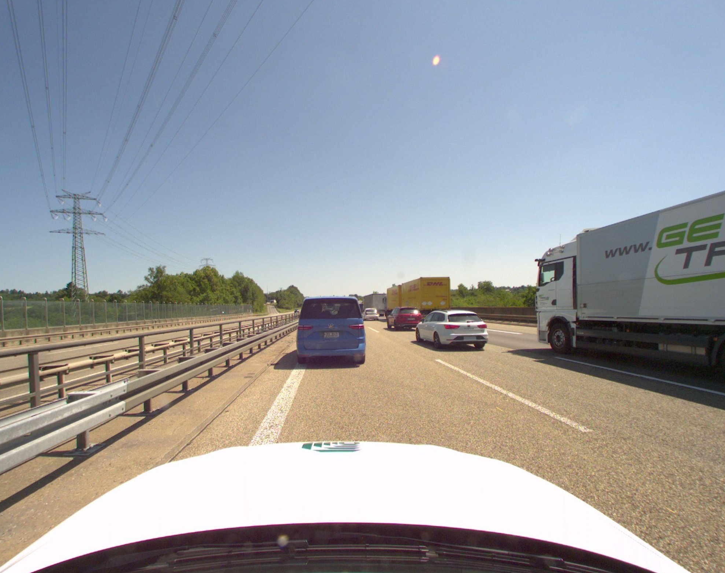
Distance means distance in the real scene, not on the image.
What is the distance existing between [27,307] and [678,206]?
123 ft

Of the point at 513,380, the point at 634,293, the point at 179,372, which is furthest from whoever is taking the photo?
the point at 634,293

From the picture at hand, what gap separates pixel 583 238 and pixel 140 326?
44115 mm

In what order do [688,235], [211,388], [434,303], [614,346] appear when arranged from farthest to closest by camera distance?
[434,303], [614,346], [688,235], [211,388]

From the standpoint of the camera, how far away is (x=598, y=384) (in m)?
7.16

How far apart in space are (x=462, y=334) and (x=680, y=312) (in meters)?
5.60

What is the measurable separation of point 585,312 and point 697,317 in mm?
3128

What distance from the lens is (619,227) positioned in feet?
32.2

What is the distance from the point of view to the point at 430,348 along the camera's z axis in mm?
13282

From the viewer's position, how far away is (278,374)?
8055mm

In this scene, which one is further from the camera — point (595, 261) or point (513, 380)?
point (595, 261)

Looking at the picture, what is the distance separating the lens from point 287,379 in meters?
7.40

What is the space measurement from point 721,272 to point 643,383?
2.48 meters

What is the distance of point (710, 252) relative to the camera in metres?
7.71

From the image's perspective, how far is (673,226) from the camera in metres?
8.49

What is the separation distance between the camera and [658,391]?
6705mm

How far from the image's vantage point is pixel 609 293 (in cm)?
1002

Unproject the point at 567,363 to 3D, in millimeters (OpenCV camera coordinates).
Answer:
(5287, 2011, 9858)

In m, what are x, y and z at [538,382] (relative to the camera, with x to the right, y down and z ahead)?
(3.44, 1.90, 7.40)

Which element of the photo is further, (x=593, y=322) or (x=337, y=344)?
(x=593, y=322)

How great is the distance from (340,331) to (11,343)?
1777cm

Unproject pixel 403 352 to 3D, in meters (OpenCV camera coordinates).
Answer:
(1.32, 2.22, 12.14)
